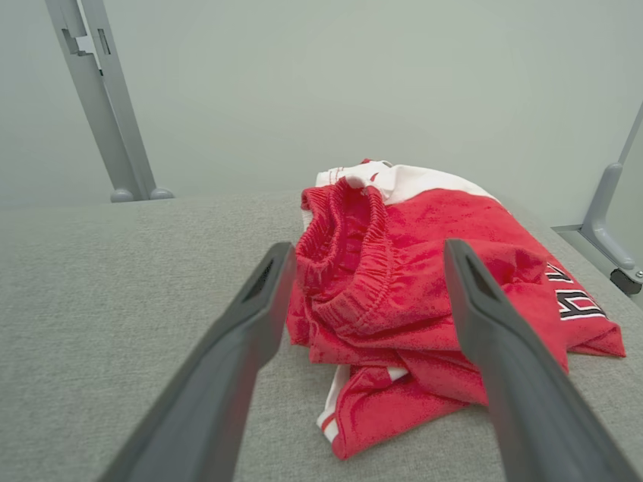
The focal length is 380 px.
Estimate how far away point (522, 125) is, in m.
0.71
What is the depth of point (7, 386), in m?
0.20
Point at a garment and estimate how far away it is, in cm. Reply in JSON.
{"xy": [370, 317], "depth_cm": 16.8}
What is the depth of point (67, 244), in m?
0.31
